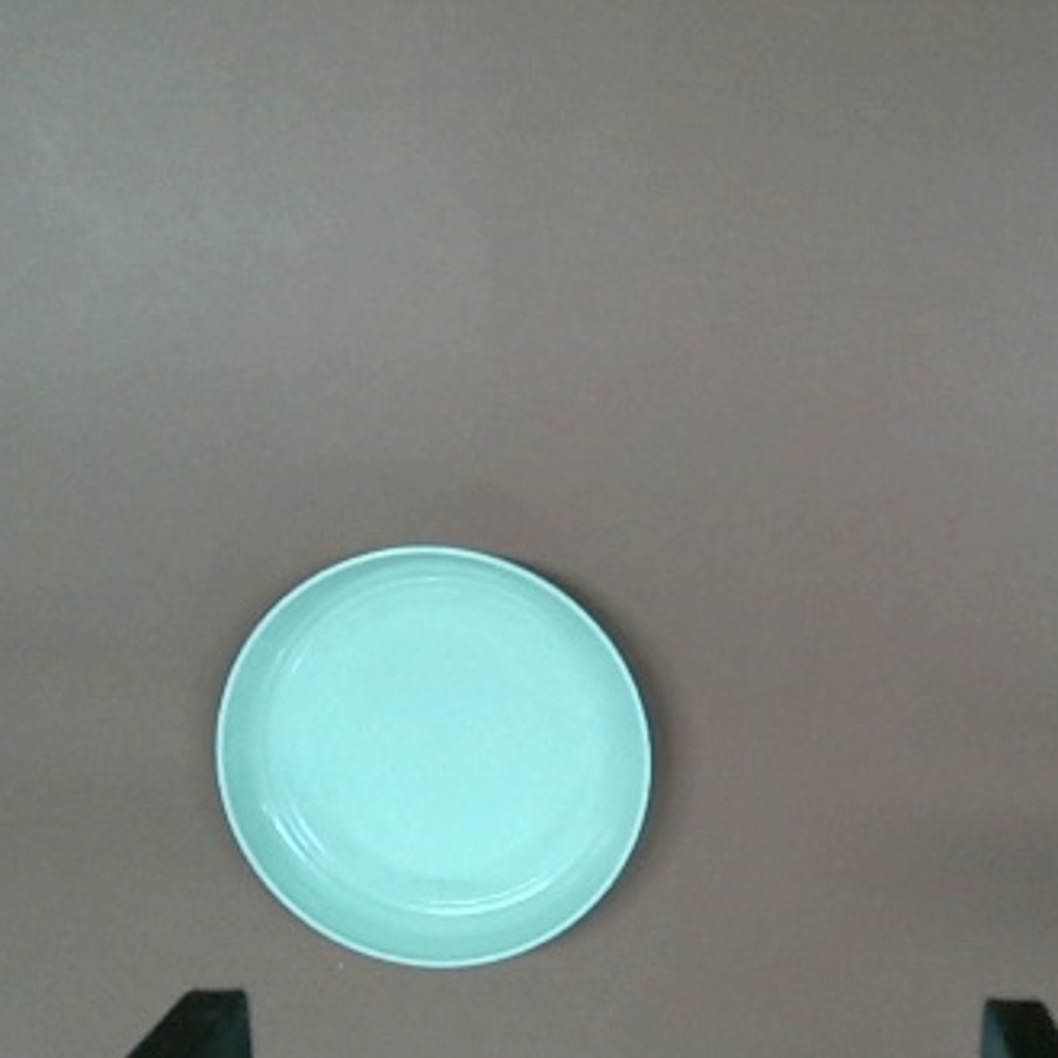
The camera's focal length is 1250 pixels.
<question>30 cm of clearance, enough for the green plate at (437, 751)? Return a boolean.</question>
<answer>True</answer>
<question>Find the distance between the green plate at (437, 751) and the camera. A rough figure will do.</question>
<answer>58 cm.</answer>
